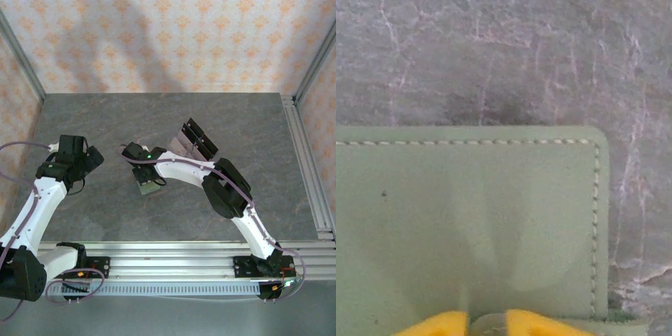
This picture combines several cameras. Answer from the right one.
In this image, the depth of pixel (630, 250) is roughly 112 mm.
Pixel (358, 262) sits 95 mm from the camera.
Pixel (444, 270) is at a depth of 97 mm.
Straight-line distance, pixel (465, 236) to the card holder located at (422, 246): 9 mm.
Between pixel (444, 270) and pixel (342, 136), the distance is 36 mm.
